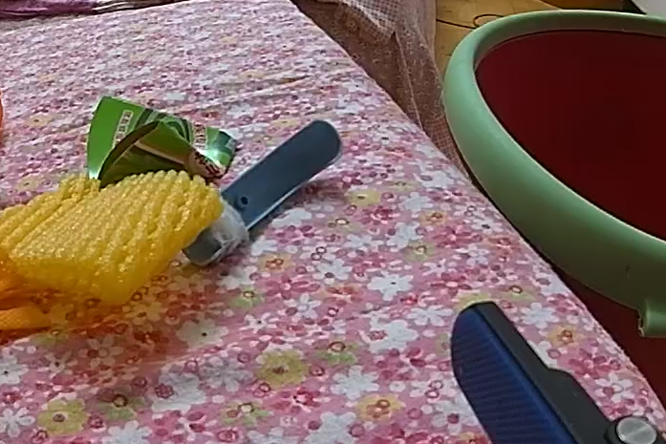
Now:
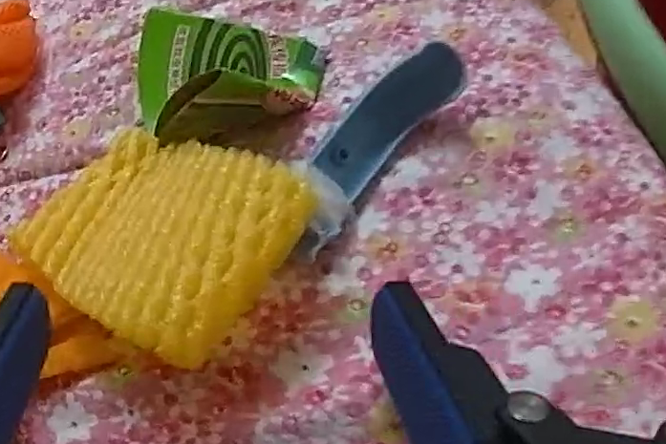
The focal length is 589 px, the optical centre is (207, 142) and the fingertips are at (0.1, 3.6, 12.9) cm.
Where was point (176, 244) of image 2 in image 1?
[114, 216]
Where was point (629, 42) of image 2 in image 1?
[478, 133]
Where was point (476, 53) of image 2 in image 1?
[356, 146]
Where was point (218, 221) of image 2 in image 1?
[148, 203]
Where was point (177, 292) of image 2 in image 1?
[113, 240]
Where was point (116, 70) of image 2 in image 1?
[67, 145]
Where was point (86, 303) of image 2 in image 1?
[37, 260]
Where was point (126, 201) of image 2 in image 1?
[72, 209]
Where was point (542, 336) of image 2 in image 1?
[398, 314]
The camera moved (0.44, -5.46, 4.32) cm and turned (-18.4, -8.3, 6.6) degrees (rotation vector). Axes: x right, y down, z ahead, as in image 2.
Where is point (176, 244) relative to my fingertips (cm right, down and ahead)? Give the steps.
Same point in image 1: (114, 216)
Lens distortion: small
Corrected for the turn = (114, 216) rotated by (18.4, 8.3, -6.6) degrees = (198, 31)
Disparity in y = 31 - 244 = -213 px
Pixels from centre = 31 - 142 = -111 px
Depth = (focal length * move down - pixels from centre * move ahead) / disparity = (589 * (-5.46) - (-111) * 4.32) / (-213) = (-3215.94 - (-479.52)) / (-213) = -2736.42 / (-213) = 12.8 cm
Right of the camera = (x - centre x) * depth / focal length = (176 - 207) * 12.8 / 589 = -0.7 cm
Down from the camera = (y - centre y) * depth / focal length = (244 - 142) * 12.8 / 589 = 2.2 cm
From the fingertips = (right, down, depth) - fingertips = (-0.7, 2.2, 12.8) - (0.1, 3.6, 12.9) = (-0.8, -1.4, -0.1) cm
Between the fingers? maybe
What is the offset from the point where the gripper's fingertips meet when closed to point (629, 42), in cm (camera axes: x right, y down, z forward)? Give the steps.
Same point in image 1: (478, 133)
Lens distortion: too large to triangulate
Estimated depth ~ 15.1 cm
Right of the camera ~ 13.5 cm
Down from the camera ~ -3.2 cm
From the fingertips = (right, down, depth) - fingertips = (13.5, -3.2, 15.1) - (0.1, 3.6, 12.9) = (13.4, -6.8, 2.2) cm
Between the fingers? no
